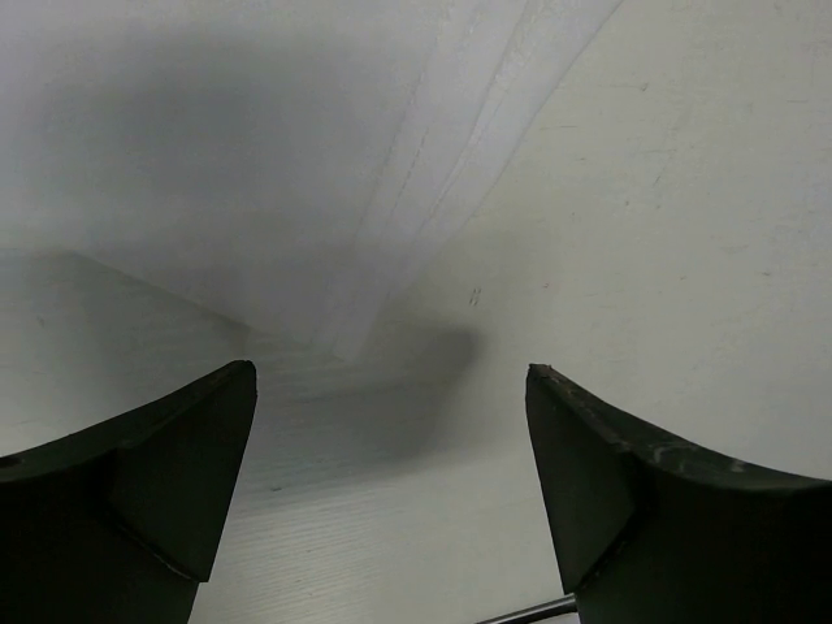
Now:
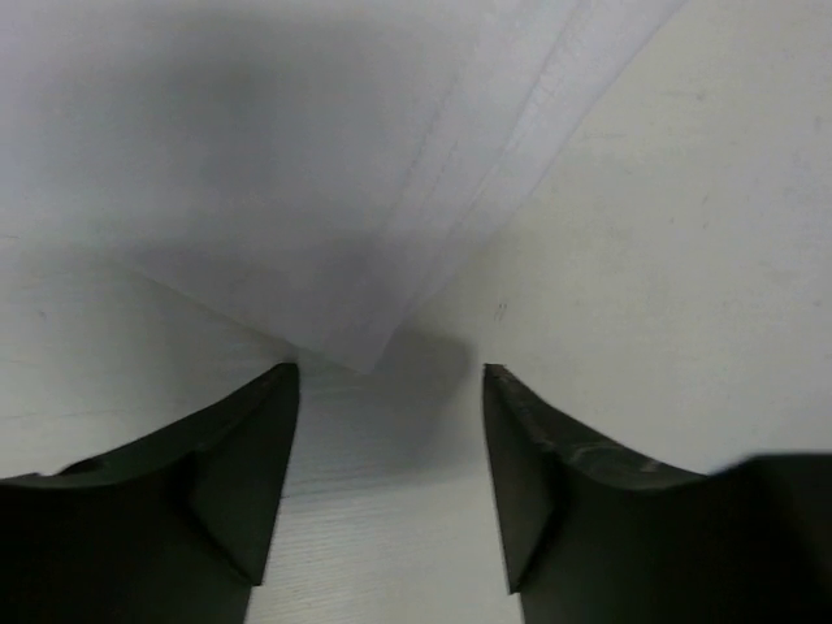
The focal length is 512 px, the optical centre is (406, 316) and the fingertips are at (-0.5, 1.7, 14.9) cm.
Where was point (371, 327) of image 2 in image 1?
[353, 318]
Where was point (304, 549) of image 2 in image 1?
[304, 538]
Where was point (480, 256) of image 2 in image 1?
[451, 245]
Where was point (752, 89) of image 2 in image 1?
[689, 78]
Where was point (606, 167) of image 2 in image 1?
[562, 155]
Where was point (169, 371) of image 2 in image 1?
[161, 370]
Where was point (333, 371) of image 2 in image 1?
[319, 361]
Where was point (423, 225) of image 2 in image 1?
[396, 219]
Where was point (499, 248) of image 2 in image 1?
[468, 236]
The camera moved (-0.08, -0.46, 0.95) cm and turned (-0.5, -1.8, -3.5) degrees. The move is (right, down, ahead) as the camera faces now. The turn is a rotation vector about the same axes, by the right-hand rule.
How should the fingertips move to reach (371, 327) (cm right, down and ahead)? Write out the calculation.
Same point in image 1: (353, 318)
Lens distortion: small
Without the rotation = (353, 318) rotated by (0.5, 1.8, 3.5) degrees = (369, 311)
Shift in y = 311 − 327 = -16 px
Pixels from centre = 311 − 316 = -5 px
Depth = (focal length × move down − pixels from centre × move ahead) / shift = (512 × (-0.46) − (-5) × 0.95) / (-16) = (-235.52 − (-4.75)) / (-16) = -230.77 / (-16) = 14.4 cm
Right of the camera = (x − centre x) × depth / focal length = (371 − 406) × 14.4 / 512 = -1.0 cm
Down from the camera = (y − centre y) × depth / focal length = (327 − 316) × 14.4 / 512 = 0.3 cm
Offset = (right, down, depth) − fingertips = (-1.0, 0.3, 14.4) − (-0.5, 1.7, 14.9) = (-0.5, -1.4, -0.5) cm
Would closing now pinch that exact spot? maybe
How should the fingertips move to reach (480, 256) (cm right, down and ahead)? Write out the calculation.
Same point in image 1: (451, 245)
Lens distortion: small
Without the rotation = (451, 245) rotated by (0.5, 1.8, 3.5) degrees = (472, 244)
Shift in y = 244 − 256 = -12 px
Pixels from centre = 244 − 316 = -72 px
Depth = (focal length × move down − pixels from centre × move ahead) / shift = (512 × (-0.46) − (-72) × 0.95) / (-12) = (-235.52 − (-68.4)) / (-12) = -167.12 / (-12) = 13.9 cm
Right of the camera = (x − centre x) × depth / focal length = (480 − 406) × 13.9 / 512 = 2.0 cm
Down from the camera = (y − centre y) × depth / focal length = (256 − 316) × 13.9 / 512 = -1.6 cm
Offset = (right, down, depth) − fingertips = (2.0, -1.6, 13.9) − (-0.5, 1.7, 14.9) = (2.5, -3.3, -1.0) cm
Would closing now pinch that exact spot? no
